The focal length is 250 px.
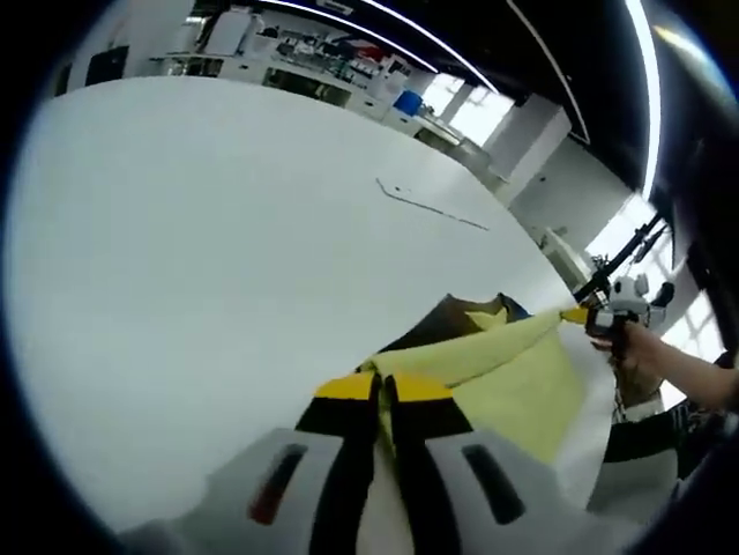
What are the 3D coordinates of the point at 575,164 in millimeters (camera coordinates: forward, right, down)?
(3558, 4140, -2250)

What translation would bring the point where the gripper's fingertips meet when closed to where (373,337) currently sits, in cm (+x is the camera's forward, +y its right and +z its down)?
(5.2, -0.3, -0.1)

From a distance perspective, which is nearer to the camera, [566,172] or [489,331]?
[489,331]

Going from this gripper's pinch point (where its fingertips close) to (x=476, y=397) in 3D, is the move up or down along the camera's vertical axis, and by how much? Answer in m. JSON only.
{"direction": "down", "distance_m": 0.052}

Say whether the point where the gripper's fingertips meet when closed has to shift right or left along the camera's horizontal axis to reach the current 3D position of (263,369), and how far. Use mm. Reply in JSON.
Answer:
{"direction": "left", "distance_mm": 65}

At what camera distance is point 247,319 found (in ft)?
0.443

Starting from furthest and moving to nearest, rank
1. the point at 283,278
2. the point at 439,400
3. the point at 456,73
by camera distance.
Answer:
the point at 456,73
the point at 283,278
the point at 439,400

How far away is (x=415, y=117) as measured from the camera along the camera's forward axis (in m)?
2.283

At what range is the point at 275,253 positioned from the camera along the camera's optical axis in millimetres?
181

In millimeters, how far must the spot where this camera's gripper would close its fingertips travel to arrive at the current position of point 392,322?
72

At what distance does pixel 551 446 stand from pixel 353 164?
491 millimetres

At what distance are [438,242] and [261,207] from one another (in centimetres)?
23.7

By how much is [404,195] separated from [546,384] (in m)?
0.354

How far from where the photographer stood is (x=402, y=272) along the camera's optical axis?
0.813 feet

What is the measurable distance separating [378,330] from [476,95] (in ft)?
22.586

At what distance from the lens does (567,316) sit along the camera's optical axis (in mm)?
322

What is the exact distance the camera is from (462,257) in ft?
1.140

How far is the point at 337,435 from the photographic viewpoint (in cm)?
6.3

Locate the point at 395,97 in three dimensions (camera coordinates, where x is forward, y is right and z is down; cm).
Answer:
(199.3, 14.5, -173.2)

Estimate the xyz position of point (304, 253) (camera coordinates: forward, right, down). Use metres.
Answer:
(0.197, -0.064, -0.014)

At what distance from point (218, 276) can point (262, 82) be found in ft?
7.280

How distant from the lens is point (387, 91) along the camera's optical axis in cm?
191.5

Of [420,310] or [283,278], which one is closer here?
[283,278]

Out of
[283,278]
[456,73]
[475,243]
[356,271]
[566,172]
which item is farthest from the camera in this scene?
[456,73]

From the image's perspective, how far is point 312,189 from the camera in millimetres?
272

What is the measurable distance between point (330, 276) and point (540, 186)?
563.4 centimetres
